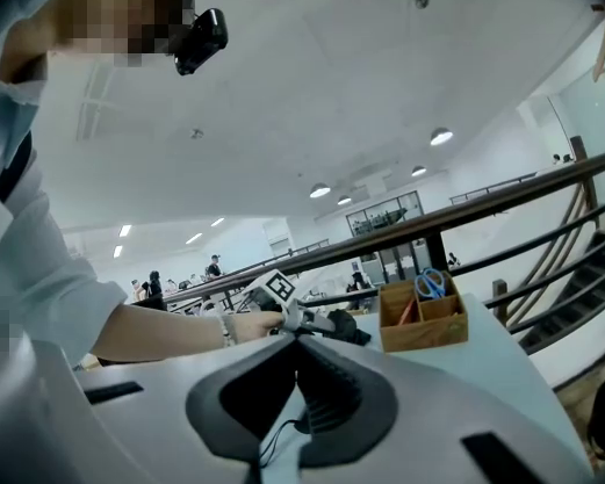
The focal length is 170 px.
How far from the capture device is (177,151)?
2.59 metres

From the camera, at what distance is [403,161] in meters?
5.52

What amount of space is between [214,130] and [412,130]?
533.0 centimetres

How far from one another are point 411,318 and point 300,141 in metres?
4.36

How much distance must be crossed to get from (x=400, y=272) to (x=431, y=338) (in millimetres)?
8534

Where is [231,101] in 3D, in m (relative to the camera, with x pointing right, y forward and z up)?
(-1.135, 2.292, 2.295)

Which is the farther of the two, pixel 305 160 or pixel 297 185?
pixel 297 185

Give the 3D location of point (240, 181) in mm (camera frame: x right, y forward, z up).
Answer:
(-1430, 3841, 1418)

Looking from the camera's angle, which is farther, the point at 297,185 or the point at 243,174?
the point at 297,185

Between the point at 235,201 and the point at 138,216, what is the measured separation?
196.4 cm

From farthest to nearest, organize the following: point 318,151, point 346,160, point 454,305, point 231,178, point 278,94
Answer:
point 346,160
point 318,151
point 231,178
point 278,94
point 454,305

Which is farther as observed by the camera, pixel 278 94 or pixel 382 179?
pixel 382 179

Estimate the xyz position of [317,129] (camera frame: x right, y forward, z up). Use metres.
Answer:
(0.354, 3.639, 2.596)

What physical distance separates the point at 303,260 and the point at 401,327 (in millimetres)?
466

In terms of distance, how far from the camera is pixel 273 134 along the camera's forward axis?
132.93 inches

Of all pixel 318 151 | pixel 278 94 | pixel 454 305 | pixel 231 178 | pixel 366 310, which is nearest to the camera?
pixel 454 305

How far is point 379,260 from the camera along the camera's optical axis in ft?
25.65

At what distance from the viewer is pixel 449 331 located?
0.29 meters

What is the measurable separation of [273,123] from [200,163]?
64.79 inches

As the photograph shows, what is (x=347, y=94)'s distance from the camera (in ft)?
9.28

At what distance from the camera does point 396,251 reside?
7534 mm

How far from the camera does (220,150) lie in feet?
10.57

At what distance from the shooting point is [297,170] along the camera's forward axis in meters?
5.04
